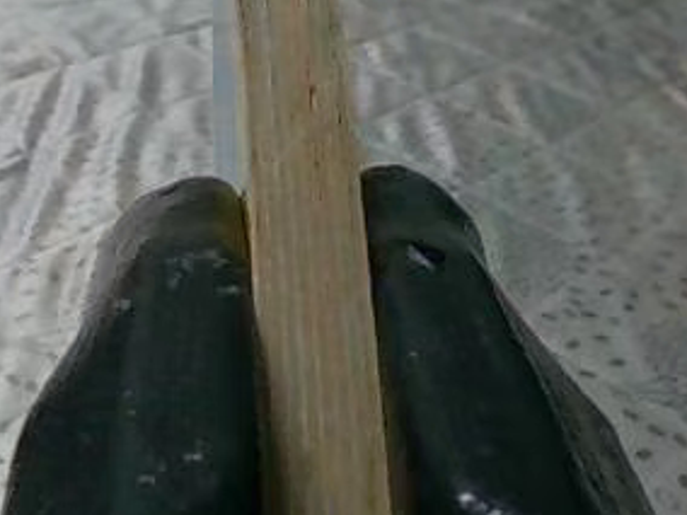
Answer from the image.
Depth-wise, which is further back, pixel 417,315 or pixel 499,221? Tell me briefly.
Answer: Pixel 499,221 is the more distant one.
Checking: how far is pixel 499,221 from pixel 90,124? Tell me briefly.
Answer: About 10.8in, straight-line.
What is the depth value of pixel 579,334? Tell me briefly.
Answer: The depth is 21.1in.
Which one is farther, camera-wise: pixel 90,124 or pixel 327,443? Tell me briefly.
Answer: Pixel 90,124 is the more distant one.
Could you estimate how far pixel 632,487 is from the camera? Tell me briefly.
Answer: The camera is 2.7in from pixel 632,487.
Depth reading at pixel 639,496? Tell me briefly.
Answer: It's about 2.7in away.
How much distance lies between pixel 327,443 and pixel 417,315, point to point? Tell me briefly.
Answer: That's roughly 0.4in.
